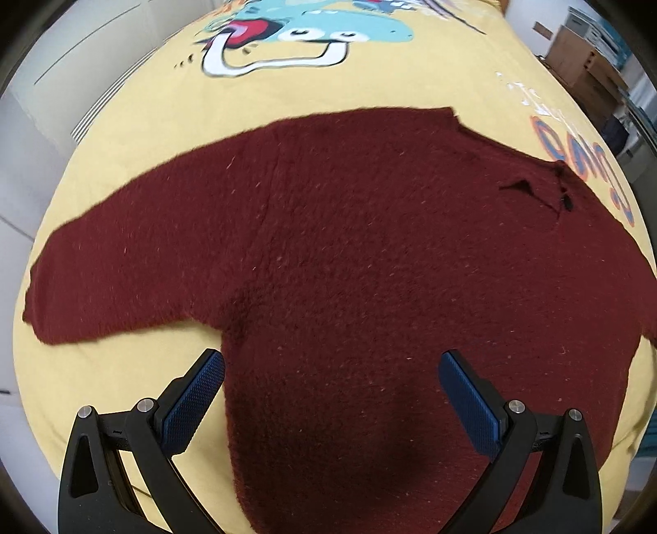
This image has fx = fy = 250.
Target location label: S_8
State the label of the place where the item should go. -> The item should go to S_8.
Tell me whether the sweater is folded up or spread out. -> Spread out
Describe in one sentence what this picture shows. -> A dark red sweater lies on a yellow cloth with a cartoon print, with two black gripper fingers reaching in from the bottom of the view.
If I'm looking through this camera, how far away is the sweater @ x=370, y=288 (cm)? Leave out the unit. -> 15.8
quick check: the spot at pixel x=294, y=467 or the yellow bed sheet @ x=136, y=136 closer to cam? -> spot at pixel x=294, y=467
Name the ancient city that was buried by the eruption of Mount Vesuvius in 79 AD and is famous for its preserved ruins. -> The city was Pompeii.
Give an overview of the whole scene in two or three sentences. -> A fuzzy maroon garment is laid on a yellow fabric surface decorated with a blue cartoon character and colourful lettering. Black gripper fingers with blue textured pads are at the bottom of the view. A brown box and some other items are in the background at the upper right.
